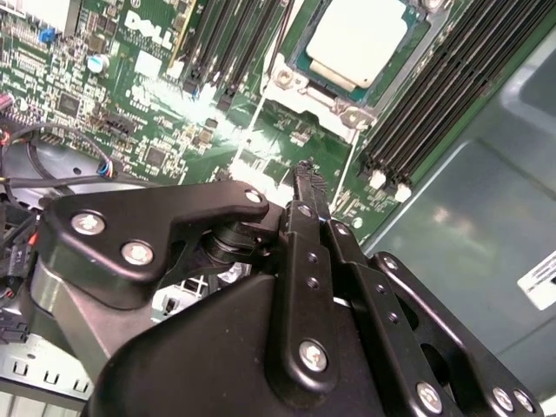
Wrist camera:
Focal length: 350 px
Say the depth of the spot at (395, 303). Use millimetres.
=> Roughly 94 millimetres from the viewpoint.
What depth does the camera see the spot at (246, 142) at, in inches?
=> Roughly 8.7 inches from the viewpoint.
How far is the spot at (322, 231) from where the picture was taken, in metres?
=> It's about 0.131 metres away.
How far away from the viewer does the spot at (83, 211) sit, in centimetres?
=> Its depth is about 7.4 centimetres.
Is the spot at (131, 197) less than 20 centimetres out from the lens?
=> Yes
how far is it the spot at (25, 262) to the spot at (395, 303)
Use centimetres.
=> I'd say 16.4 centimetres.
